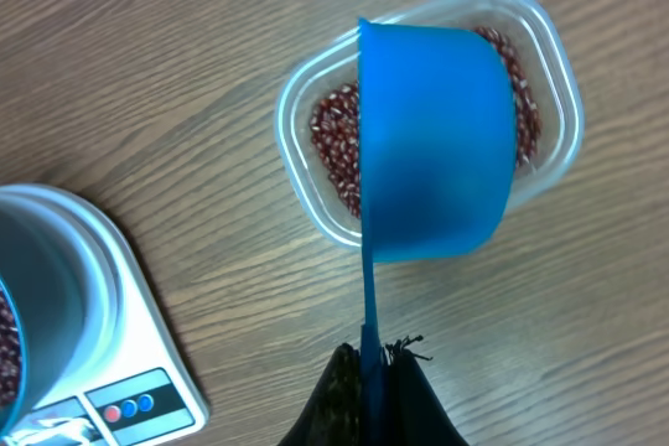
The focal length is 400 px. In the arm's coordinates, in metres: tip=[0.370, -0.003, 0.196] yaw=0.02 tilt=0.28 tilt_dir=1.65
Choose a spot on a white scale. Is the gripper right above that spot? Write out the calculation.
White scale: pixel (123, 400)
Where the gripper would land: (384, 368)
Offset right in the image ≈ -0.203 m
Offset up in the image ≈ -0.133 m
Image right, in the arm's axes = (cos(yaw), sin(yaw)) = (cos(0.02), sin(0.02)) = (1.000, 0.020)
Image up, in the arm's axes = (-sin(yaw), cos(yaw)) = (-0.020, 1.000)
Move = offset right × image right + offset up × image up = -0.203 × (1.000, 0.020) + (-0.133) × (-0.020, 1.000) = (-0.200, -0.137) m
New position = tip + move = (0.370, -0.003) + (-0.200, -0.137) = (0.170, -0.140) m
Distance to move = √((-0.200)² + (-0.137)²) = 0.242 m
Lined up (within 0.02 m)? 0.242 ≥ 0.02, so no
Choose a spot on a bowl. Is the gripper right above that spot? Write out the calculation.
Bowl: pixel (517, 17)
Where the gripper would land: (384, 368)
Offset right in the image ≈ 0.064 m
Offset up in the image ≈ 0.124 m
Image right, in the arm's axes = (cos(yaw), sin(yaw)) = (cos(0.02), sin(0.02)) = (1.000, 0.020)
Image up, in the arm's axes = (-sin(yaw), cos(yaw)) = (-0.020, 1.000)
Move = offset right × image right + offset up × image up = 0.064 × (1.000, 0.020) + 0.124 × (-0.020, 1.000) = (0.062, 0.125) m
New position = tip + move = (0.370, -0.003) + (0.062, 0.125) = (0.432, 0.122) m
Distance to move = √(0.062² + 0.125²) = 0.140 m
Lined up (within 0.02 m)? 0.140 ≥ 0.02, so no
